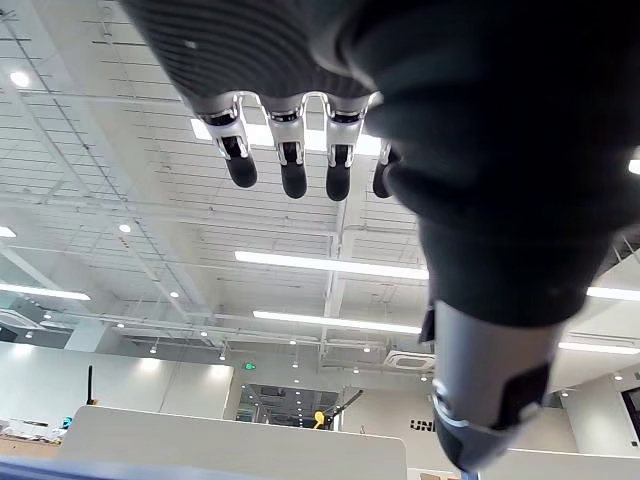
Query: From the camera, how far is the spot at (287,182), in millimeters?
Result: 179 mm
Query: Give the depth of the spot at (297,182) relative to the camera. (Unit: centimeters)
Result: 18 cm
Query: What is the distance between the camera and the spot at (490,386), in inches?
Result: 3 in
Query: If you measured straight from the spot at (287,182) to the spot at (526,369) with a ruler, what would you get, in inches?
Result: 6 in
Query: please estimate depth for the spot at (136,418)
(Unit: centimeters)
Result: 101 cm
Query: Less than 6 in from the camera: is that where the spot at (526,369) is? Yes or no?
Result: yes
